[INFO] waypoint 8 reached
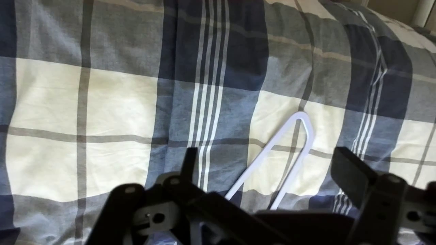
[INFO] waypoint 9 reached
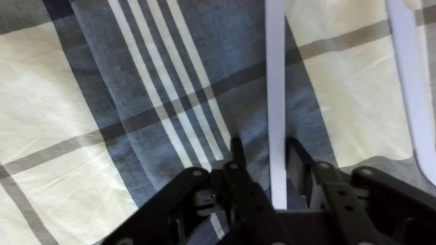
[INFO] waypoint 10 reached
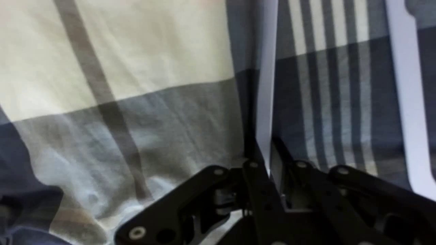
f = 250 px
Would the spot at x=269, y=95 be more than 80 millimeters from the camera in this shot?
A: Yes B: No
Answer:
A: Yes
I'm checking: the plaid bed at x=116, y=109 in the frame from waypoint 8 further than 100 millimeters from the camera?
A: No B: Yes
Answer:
B: Yes
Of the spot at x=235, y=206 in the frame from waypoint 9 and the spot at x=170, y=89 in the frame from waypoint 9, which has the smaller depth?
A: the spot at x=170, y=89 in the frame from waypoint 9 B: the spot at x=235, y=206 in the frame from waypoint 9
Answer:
B: the spot at x=235, y=206 in the frame from waypoint 9
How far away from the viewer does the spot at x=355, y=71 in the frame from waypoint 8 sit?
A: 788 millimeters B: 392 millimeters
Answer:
B: 392 millimeters
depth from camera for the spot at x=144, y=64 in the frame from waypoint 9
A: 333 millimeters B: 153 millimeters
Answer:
B: 153 millimeters
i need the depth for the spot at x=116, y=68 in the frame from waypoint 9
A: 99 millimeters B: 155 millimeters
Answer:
B: 155 millimeters
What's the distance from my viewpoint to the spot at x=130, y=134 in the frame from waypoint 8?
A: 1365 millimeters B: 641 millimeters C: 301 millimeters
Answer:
C: 301 millimeters
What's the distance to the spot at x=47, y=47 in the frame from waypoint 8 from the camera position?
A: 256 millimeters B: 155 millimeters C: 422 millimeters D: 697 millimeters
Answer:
A: 256 millimeters
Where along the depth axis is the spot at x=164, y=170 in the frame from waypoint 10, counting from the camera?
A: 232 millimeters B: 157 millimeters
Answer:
B: 157 millimeters
